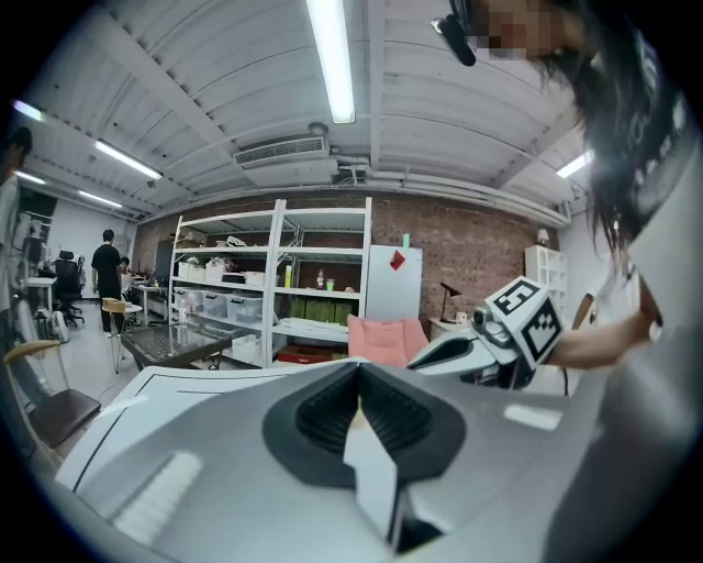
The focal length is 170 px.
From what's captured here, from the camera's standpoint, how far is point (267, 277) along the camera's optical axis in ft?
5.528

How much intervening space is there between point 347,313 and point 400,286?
0.683 meters

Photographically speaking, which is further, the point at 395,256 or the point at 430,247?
the point at 430,247

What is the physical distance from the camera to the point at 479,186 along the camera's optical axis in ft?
6.014

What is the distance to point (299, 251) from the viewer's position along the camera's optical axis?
5.682 ft

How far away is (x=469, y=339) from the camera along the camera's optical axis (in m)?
0.193

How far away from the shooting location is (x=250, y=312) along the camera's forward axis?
5.517 feet

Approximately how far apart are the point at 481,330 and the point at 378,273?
1503mm

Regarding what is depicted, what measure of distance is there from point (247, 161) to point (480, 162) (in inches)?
131.19

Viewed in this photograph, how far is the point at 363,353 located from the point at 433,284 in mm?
1614

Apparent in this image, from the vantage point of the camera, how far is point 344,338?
1529mm

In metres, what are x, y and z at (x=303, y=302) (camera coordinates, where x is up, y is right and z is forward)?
(-0.267, -0.598, 1.942)

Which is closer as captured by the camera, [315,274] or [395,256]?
[395,256]

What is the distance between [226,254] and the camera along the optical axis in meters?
2.090

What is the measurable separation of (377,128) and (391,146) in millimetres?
521

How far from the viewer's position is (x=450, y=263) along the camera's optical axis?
2.260 metres

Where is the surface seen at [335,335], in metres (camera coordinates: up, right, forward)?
(-0.540, -0.174, 1.572)

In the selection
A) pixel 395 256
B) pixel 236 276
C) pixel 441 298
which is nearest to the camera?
pixel 395 256

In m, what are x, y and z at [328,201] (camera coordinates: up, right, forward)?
(1.256, -0.386, 2.466)

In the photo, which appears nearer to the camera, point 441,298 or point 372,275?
point 372,275

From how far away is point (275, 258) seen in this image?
5.647 ft

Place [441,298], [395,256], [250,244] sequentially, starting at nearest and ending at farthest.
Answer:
[395,256] < [441,298] < [250,244]

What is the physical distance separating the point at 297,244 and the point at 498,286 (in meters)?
3.243
